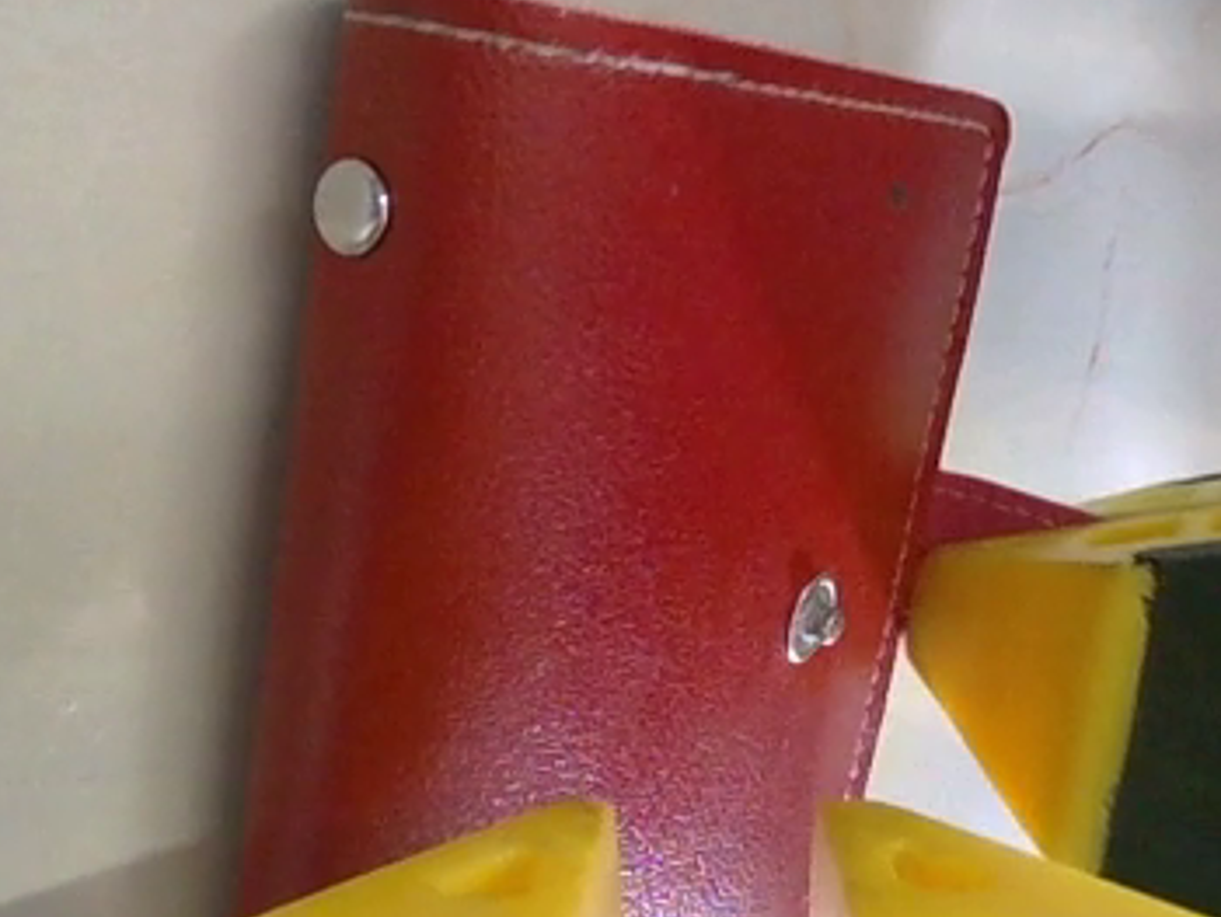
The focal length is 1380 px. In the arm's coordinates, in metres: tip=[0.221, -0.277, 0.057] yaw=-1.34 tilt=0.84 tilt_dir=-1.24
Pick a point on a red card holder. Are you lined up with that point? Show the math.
Red card holder: pixel (626, 378)
Going straight down, the gripper lands at: (496, 733)
Offset right in the image ≈ 0.015 m
Offset up in the image ≈ 0.025 m
Image right, in the arm's axes = (cos(yaw), sin(yaw)) = (cos(-1.34), sin(-1.34)) = (0.229, -0.973)
Image up, in the arm's axes = (-sin(yaw), cos(yaw)) = (0.973, 0.229)
Move = offset right * image right + offset up * image up = 0.015 * (0.229, -0.973) + 0.025 * (0.973, 0.229) = (0.028, -0.009) m
Goal = tip + move = (0.221, -0.277) + (0.028, -0.009) = (0.249, -0.286) m
Distance to move = sqrt(0.028^2 + (-0.009)^2) = 0.029 m
Lined up (within 0.02 m)? 0.029 >= 0.02, so no
